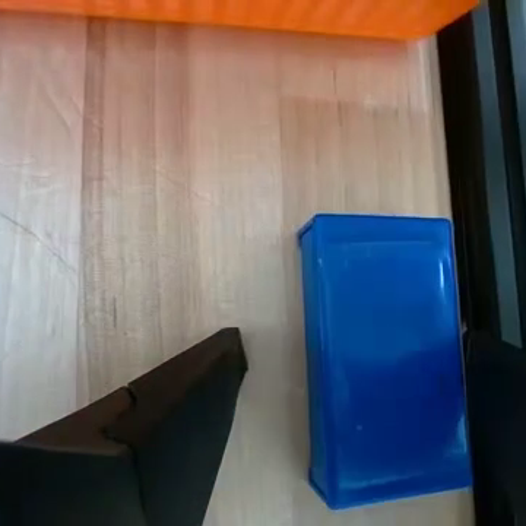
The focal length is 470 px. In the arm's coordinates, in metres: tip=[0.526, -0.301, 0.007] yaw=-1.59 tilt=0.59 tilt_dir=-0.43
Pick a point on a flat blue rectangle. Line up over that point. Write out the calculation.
Flat blue rectangle: at (386, 358)
Where the gripper would land: (350, 350)
Gap right in the picture ≈ 0.004 m
Gap up in the picture ≈ -0.002 m
Picture right, in the arm's axes = (cos(yaw), sin(yaw)) = (cos(-1.59), sin(-1.59)) = (-0.019, -1.000)
Picture up, in the arm's axes = (-sin(yaw), cos(yaw)) = (1.000, -0.019)
Move = gap right · picture right + gap up · picture up = 0.004 · (-0.019, -1.000) + (-0.002) · (1.000, -0.019) = (-0.002, -0.004) m
Target = tip + move = (0.526, -0.301) + (-0.002, -0.004) = (0.524, -0.305) m
Length of the move = √((-0.002)² + (-0.004)²) = 0.004 m
Lined up to begin with (within 0.02 m)? 0.004 < 0.02, so yes
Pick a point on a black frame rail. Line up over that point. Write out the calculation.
Black frame rail: at (496, 219)
Where the gripper would land: (350, 350)
Gap right in the picture ≈ 0.042 m
Gap up in the picture ≈ 0.035 m
Picture right, in the arm's axes = (cos(yaw), sin(yaw)) = (cos(-1.59), sin(-1.59)) = (-0.019, -1.000)
Picture up, in the arm's axes = (-sin(yaw), cos(yaw)) = (1.000, -0.019)
Move = gap right · picture right + gap up · picture up = 0.042 · (-0.019, -1.000) + 0.035 · (1.000, -0.019) = (0.034, -0.043) m
Target = tip + move = (0.526, -0.301) + (0.034, -0.043) = (0.560, -0.344) m
Length of the move = √(0.034² + (-0.043)²) = 0.055 m
Lined up to begin with (within 0.02 m)? 0.055 ≥ 0.02, so no
